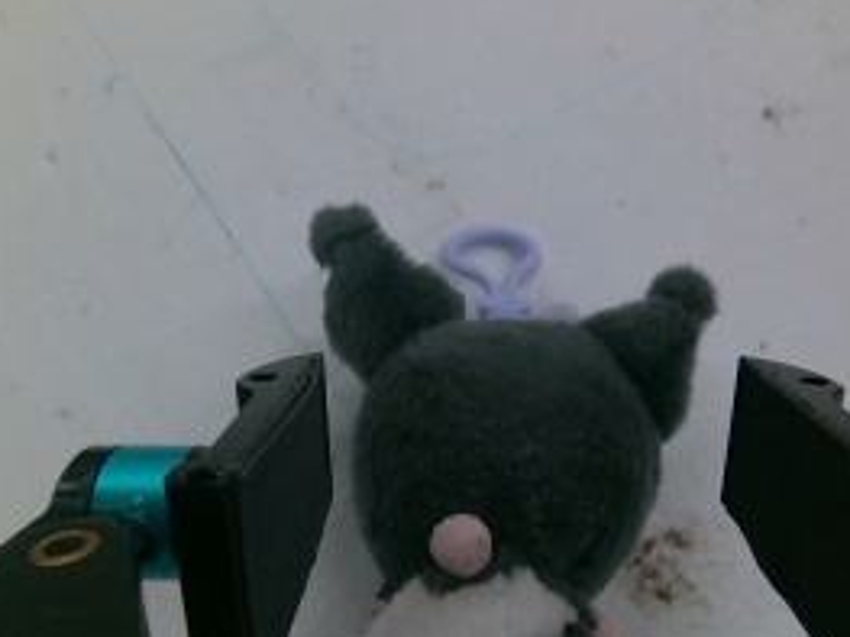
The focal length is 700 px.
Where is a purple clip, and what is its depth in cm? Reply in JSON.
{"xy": [470, 237], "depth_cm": 20.8}
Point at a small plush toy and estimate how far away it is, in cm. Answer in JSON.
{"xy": [521, 412], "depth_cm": 12.8}
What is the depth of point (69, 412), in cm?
18.2
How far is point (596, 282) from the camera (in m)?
0.20
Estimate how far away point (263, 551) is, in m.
0.08
